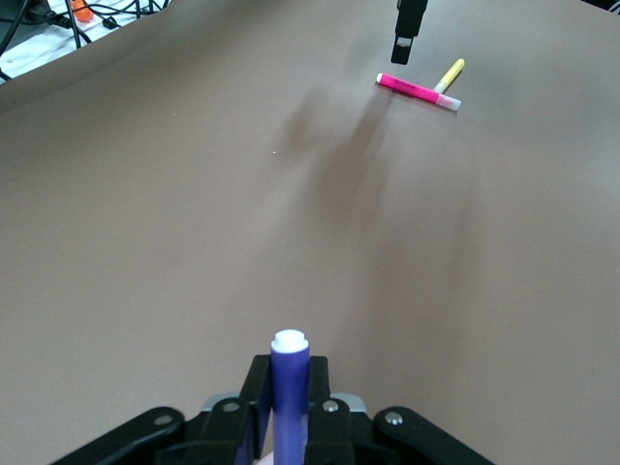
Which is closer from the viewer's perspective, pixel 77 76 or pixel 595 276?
pixel 595 276

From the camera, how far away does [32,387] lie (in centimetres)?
25.8

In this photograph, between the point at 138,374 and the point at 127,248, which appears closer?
the point at 138,374

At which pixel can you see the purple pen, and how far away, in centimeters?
[289, 393], 14.8 centimeters

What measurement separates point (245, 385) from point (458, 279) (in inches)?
11.69

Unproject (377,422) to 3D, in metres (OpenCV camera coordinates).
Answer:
(0.019, 0.054, 0.109)

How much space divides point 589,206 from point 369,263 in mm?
331

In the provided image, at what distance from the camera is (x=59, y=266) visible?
31.0cm

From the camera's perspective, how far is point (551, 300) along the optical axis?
38.5cm

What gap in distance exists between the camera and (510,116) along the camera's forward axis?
575 mm

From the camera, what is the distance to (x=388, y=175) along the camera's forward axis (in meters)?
0.448

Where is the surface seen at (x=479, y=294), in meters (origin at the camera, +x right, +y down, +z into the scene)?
(0.166, 0.058, 0.373)

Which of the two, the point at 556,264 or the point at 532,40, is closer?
the point at 556,264

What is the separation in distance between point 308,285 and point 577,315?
280mm

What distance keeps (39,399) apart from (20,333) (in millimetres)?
53

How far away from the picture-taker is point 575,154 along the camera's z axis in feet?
1.797

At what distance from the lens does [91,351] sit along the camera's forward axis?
0.913 feet

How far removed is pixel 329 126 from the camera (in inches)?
18.89
